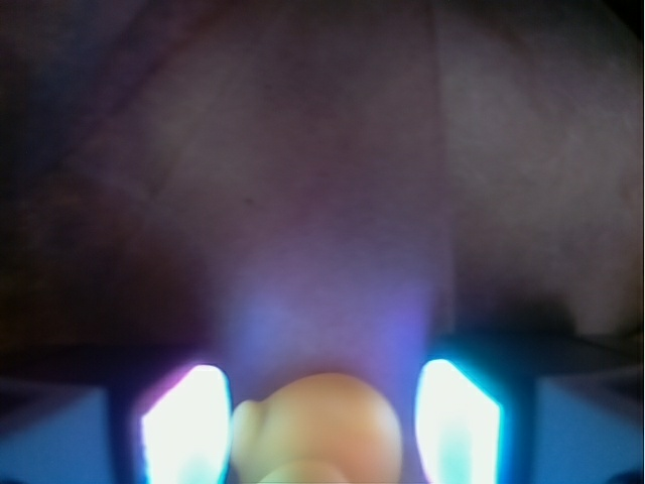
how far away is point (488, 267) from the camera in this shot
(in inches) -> 2.4 inches.
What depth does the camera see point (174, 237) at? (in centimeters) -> 6.2 centimeters.
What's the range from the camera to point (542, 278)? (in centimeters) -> 6.1 centimeters.
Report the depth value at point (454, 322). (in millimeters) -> 65 millimeters.
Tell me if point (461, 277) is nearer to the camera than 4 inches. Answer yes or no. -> Yes.
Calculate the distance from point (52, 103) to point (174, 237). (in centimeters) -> 3.4 centimeters.
